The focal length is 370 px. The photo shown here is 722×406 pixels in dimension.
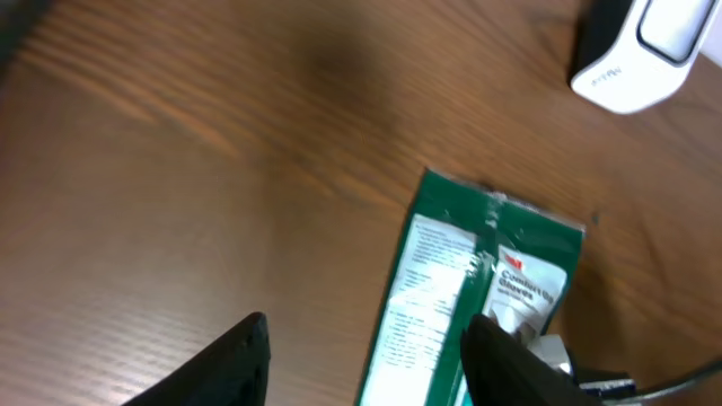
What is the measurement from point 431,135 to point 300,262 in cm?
15.5

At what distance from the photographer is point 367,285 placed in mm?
288

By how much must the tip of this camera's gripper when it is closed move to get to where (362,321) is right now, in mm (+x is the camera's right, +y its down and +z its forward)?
(0, 58, 189)

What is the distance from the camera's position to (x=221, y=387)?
0.07 meters

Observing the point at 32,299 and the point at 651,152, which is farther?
the point at 651,152

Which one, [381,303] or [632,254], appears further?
[632,254]

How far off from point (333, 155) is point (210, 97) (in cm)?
9.8

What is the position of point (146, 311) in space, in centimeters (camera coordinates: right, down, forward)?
(-14.2, 7.1, 23.7)

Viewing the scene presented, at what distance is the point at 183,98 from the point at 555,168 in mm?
339

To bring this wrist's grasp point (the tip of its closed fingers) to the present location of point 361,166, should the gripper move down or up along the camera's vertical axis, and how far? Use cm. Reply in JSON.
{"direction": "up", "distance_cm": 6.4}

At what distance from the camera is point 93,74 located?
0.24 metres

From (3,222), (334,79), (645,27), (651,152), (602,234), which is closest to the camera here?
(3,222)

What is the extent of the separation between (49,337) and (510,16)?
0.45 meters

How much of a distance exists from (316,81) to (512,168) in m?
0.20

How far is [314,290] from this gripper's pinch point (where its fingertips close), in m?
0.18

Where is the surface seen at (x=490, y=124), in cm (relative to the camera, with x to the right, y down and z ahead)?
(11.9, -7.4, 34.2)

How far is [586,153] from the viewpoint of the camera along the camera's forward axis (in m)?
0.38

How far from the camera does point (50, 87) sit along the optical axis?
0.23m

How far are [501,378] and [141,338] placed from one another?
24.3 cm

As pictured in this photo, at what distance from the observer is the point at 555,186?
362mm

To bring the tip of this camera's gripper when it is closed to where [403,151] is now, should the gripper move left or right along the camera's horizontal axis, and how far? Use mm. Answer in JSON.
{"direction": "right", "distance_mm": 35}

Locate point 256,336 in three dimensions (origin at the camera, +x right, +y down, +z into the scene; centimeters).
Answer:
(-2.5, 3.1, 8.6)

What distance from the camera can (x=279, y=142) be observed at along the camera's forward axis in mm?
277

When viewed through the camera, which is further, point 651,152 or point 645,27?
point 651,152

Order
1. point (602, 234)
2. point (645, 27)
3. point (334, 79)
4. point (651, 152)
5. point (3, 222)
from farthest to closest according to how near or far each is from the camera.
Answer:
1. point (651, 152)
2. point (602, 234)
3. point (645, 27)
4. point (334, 79)
5. point (3, 222)

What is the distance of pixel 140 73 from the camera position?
0.25 metres

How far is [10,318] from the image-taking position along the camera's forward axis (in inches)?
8.43
